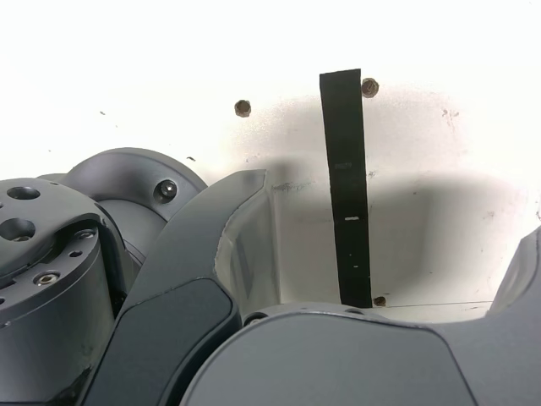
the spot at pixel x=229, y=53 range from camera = 16.2 cm
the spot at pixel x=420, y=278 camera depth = 20.6 cm
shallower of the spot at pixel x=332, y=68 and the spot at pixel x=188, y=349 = The spot at pixel x=188, y=349
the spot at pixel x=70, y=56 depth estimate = 16.9 cm
